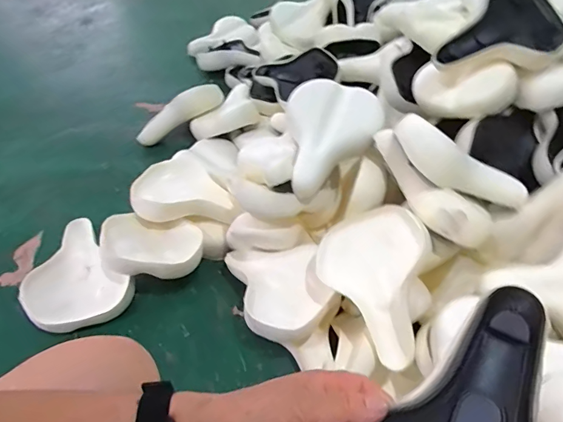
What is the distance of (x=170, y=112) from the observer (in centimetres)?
116.7

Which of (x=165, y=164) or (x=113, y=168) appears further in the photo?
(x=113, y=168)

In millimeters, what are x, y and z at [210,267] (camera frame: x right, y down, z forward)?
(-156, 124, 930)

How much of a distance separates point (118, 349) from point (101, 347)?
0.02 meters

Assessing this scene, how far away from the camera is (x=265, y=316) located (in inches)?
29.39

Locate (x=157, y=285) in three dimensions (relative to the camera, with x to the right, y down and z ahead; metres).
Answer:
(-0.263, 0.158, 0.906)

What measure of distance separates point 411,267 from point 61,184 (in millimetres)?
945

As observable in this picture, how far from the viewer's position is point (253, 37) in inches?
62.11

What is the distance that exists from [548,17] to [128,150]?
1.03m

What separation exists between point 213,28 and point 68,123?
0.67 m

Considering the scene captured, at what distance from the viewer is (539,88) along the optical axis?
79.2 centimetres

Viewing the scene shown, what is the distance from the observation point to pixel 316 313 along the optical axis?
2.391 feet

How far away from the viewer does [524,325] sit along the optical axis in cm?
30.2

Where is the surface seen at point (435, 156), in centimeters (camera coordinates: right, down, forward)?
(26.5, -9.5, 71.6)

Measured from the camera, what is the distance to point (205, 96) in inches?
45.82

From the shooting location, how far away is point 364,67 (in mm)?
1098

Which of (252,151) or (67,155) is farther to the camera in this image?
(67,155)

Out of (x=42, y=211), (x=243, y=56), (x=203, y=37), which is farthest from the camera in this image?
(x=203, y=37)

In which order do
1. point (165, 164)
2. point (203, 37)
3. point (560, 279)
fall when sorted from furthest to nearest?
point (203, 37), point (165, 164), point (560, 279)

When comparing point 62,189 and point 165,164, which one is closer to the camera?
point 165,164

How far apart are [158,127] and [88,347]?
0.88m

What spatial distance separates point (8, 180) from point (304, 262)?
0.83m

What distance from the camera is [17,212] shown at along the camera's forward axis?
1.10 meters
